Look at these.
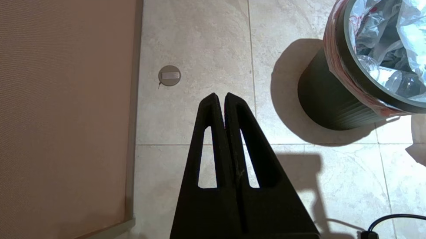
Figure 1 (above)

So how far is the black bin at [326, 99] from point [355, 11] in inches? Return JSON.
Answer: {"value_in": 7.0}
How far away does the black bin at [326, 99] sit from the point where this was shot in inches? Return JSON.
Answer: {"value_in": 24.3}
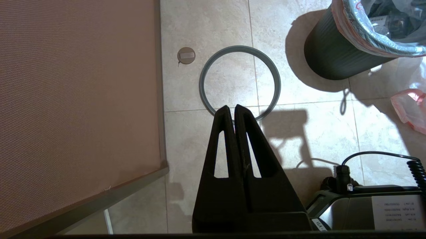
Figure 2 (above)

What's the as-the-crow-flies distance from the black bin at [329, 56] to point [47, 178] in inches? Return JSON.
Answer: {"value_in": 25.5}
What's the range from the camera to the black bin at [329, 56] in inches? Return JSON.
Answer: {"value_in": 22.9}
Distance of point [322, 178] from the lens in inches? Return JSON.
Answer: {"value_in": 26.2}
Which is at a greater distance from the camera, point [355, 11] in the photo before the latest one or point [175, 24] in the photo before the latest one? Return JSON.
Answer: {"value": "point [175, 24] in the photo before the latest one"}
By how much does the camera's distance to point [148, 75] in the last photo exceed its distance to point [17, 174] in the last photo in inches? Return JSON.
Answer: {"value_in": 14.1}
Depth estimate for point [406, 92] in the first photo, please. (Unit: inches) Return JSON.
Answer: {"value_in": 21.0}
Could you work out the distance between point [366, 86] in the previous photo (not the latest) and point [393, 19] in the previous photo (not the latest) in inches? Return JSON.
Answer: {"value_in": 7.7}
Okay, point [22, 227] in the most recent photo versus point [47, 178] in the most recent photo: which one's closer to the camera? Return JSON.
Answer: {"value": "point [22, 227] in the most recent photo"}
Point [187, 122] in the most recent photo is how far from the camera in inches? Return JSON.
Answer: {"value_in": 26.8}
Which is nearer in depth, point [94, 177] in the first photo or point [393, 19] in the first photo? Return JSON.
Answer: {"value": "point [94, 177] in the first photo"}
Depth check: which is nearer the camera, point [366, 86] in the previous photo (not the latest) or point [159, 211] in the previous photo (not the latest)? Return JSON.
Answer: {"value": "point [366, 86] in the previous photo (not the latest)"}
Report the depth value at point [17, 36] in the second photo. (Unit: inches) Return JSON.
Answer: {"value_in": 8.7}
